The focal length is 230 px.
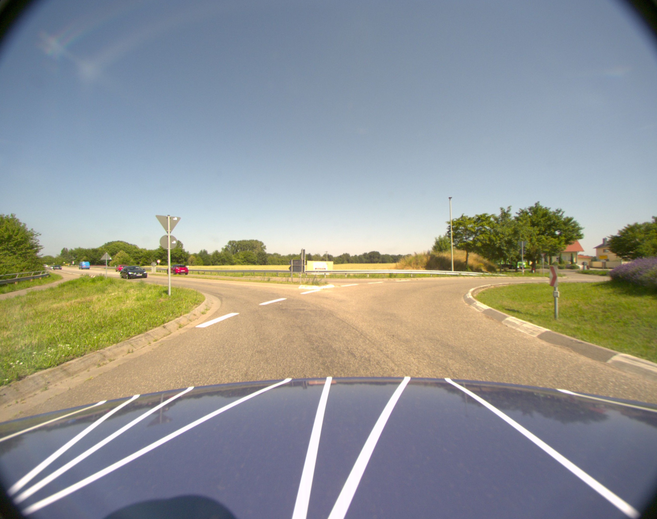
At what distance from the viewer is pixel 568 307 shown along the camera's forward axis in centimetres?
685

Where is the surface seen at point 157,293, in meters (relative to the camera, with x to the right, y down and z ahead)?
(-8.39, 1.54, 11.21)

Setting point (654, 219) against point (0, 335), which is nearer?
point (0, 335)

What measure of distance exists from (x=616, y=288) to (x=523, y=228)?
934 inches

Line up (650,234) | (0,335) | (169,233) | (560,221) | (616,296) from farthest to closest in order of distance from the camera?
(650,234) → (560,221) → (169,233) → (616,296) → (0,335)

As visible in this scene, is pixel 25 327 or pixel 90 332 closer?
pixel 90 332

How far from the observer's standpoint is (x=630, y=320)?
513 cm

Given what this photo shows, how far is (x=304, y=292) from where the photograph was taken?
42.2 ft

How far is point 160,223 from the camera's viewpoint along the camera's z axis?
909cm

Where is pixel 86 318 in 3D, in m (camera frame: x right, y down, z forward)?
(-7.20, 1.65, 6.82)

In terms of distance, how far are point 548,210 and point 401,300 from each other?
39574 millimetres

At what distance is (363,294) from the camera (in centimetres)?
1142

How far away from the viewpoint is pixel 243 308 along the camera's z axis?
8.68 m

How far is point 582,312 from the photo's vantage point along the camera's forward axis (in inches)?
242

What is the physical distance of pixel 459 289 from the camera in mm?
13258

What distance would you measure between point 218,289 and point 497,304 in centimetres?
1511

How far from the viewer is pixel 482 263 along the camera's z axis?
3756 centimetres

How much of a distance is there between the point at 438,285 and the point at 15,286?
29.9m

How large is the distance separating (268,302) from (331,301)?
2681 millimetres

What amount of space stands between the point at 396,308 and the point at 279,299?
17.1ft

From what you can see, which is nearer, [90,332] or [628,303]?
[90,332]

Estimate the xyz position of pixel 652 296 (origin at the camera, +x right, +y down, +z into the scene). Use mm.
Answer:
(8219, 865, 5884)

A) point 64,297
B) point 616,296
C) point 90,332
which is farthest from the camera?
point 64,297
